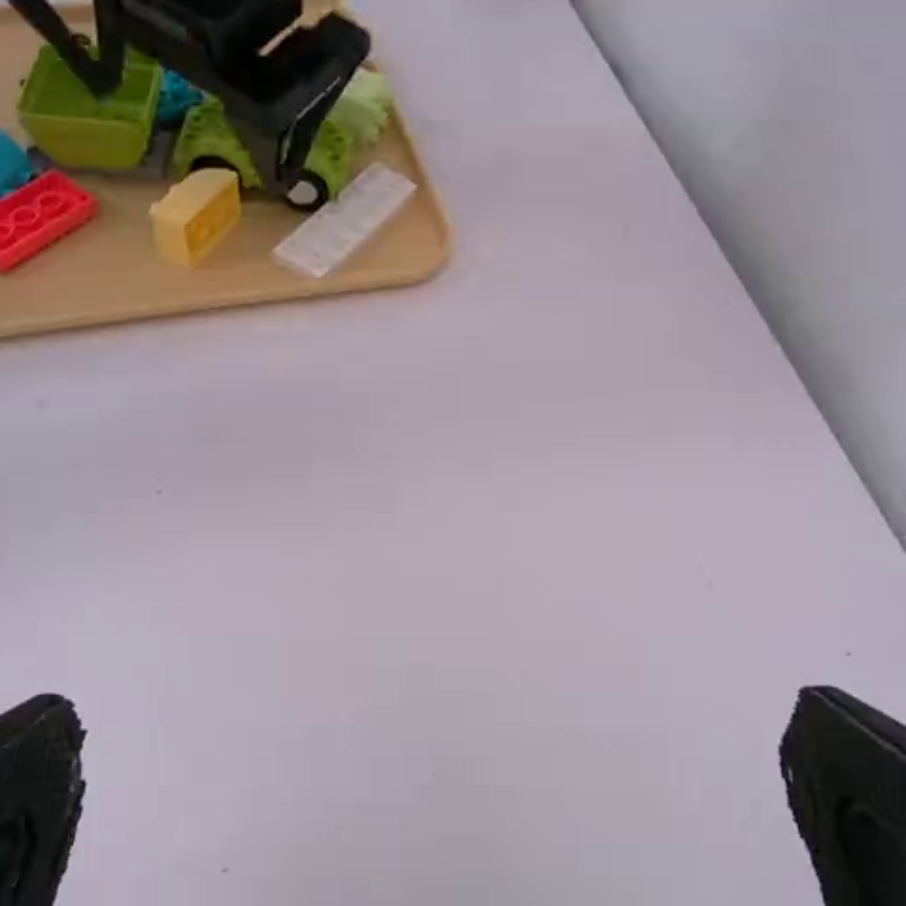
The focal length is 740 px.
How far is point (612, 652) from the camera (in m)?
0.321
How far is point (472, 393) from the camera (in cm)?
38.1
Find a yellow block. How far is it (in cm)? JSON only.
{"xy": [197, 212], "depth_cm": 37.3}
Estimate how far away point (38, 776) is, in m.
0.085
